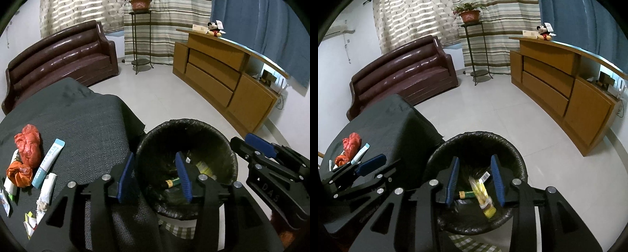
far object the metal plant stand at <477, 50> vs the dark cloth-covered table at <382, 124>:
the metal plant stand
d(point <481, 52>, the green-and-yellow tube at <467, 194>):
74.9 inches
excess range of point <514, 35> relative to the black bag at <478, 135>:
36.1 inches
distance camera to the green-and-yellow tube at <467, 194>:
11.4 inches
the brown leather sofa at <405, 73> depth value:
60.5 inches
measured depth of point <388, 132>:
8.3 inches
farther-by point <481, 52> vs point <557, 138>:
31.6 inches
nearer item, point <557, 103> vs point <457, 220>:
point <457, 220>
